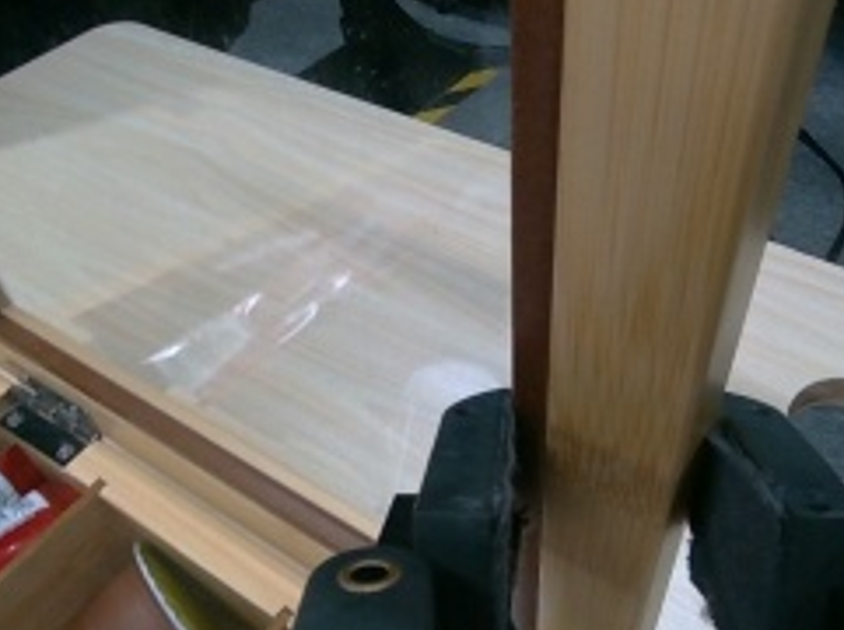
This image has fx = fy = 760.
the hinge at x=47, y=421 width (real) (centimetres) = 1.6
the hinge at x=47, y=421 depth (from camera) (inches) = 8.7
